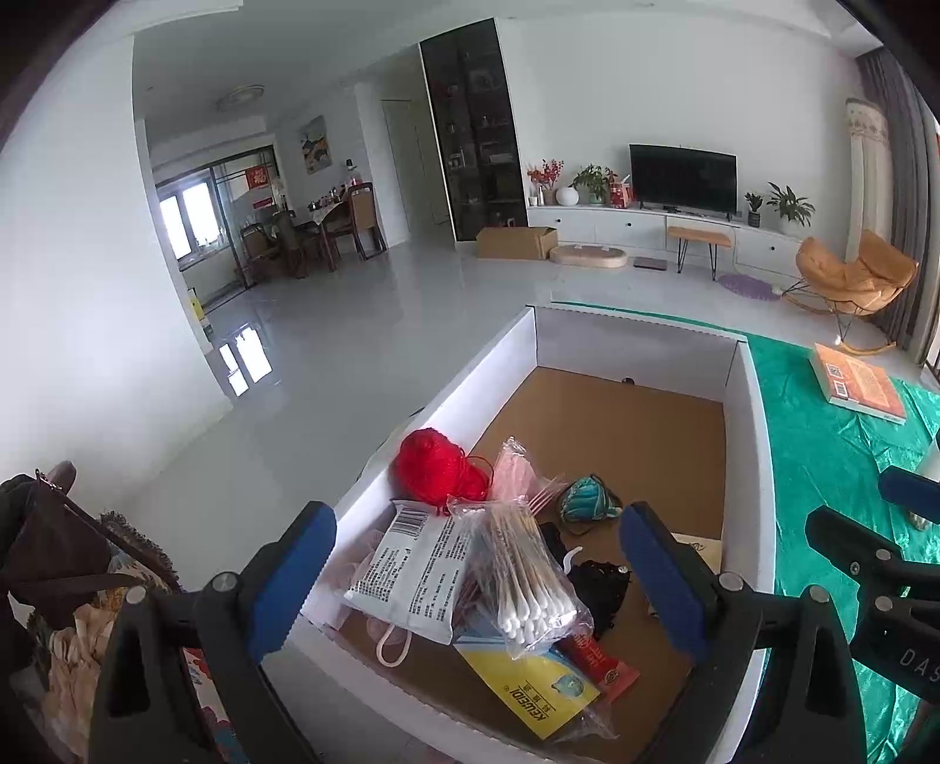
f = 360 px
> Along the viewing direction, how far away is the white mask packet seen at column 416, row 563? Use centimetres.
25.0 centimetres
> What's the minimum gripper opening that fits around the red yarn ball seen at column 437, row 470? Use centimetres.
5.5 centimetres
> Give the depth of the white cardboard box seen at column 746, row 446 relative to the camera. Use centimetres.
27.2 centimetres
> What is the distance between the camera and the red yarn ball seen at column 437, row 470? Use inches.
11.4 inches
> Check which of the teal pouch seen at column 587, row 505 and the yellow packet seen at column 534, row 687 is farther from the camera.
the teal pouch
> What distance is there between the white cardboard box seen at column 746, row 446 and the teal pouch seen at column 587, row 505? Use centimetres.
16.9 centimetres
